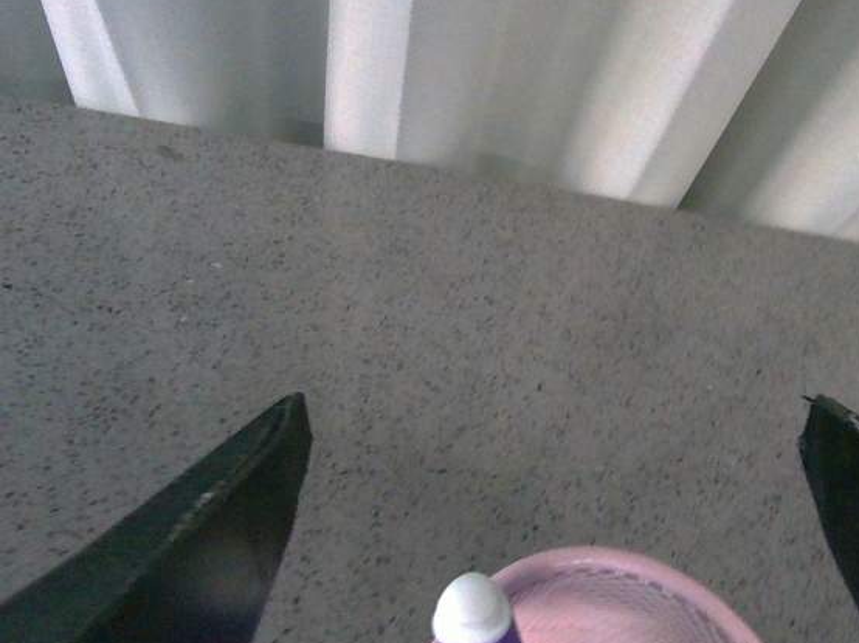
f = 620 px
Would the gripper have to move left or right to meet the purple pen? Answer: left
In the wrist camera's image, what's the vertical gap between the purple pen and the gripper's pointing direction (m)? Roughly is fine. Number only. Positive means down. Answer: 0.03
